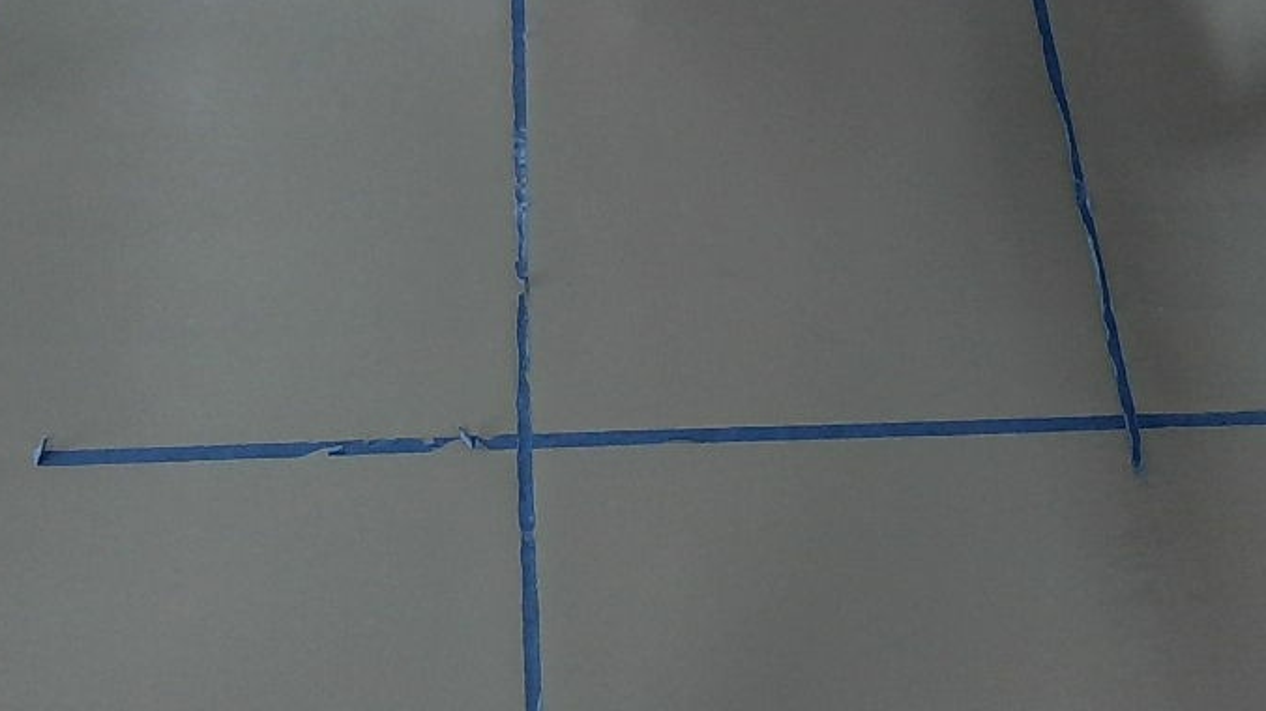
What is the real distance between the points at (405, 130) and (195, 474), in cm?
28.0
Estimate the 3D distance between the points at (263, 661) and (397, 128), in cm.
37.4
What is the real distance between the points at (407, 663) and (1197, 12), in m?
0.763
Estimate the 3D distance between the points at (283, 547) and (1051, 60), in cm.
65.2
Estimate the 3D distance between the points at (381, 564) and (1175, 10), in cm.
72.9
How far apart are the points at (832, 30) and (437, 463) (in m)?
0.439
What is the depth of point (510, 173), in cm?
91.8
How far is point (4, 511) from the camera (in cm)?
80.7
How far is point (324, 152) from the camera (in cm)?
91.7
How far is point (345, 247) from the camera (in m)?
0.885
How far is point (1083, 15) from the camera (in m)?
0.995
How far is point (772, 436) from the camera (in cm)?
84.2
